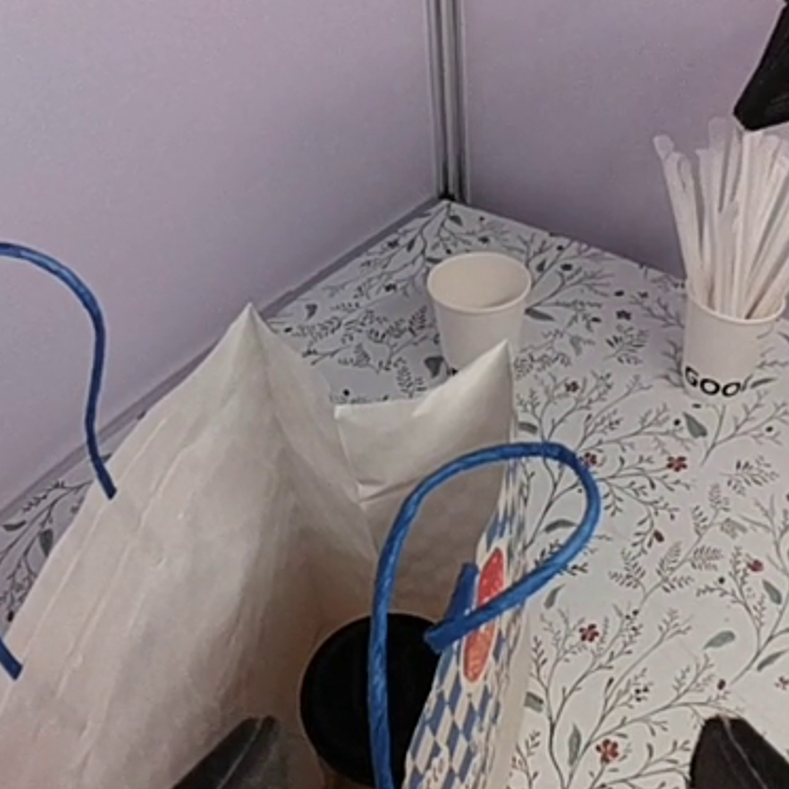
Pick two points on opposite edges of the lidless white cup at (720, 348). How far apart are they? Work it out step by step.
True size ≈ 6.7 cm
Endpoints: (684, 344), (760, 353)
Size in the image = √((760 − 684)² + (353 − 344)²) = 77 px
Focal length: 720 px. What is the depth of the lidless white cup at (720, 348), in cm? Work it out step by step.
Distance from the camera = focal length × true size / size in the image = 720 × 6.7 / 77 = 62.6 cm
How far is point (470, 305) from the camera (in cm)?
65.1
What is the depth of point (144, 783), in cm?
23.6
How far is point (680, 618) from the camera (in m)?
0.487
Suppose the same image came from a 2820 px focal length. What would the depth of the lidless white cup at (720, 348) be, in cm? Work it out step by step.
Distance from the camera = focal length × true size / size in the image = 2820 × 6.7 / 77 = 245.4 cm
